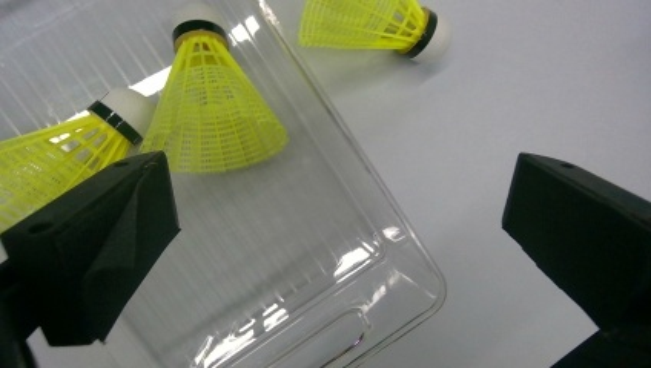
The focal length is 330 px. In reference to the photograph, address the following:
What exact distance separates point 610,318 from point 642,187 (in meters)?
0.226

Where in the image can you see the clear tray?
(307, 253)

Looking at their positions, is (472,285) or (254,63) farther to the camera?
(472,285)

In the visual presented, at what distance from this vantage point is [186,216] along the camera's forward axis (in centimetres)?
18.7

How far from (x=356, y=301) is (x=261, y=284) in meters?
0.058

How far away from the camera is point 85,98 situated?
0.177 m

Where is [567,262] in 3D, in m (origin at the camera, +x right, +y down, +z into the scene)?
(0.053, 0.017, 0.071)

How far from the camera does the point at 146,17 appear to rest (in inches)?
7.04

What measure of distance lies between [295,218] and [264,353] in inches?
3.26

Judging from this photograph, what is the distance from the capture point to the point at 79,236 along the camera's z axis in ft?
0.185

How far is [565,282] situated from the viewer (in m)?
0.072

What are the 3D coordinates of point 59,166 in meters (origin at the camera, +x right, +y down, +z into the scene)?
(-0.112, -0.007, 0.140)

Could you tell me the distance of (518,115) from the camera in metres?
0.209

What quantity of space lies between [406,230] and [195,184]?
126mm

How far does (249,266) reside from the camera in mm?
193

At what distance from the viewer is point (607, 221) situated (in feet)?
0.207

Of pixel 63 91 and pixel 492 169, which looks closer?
pixel 63 91
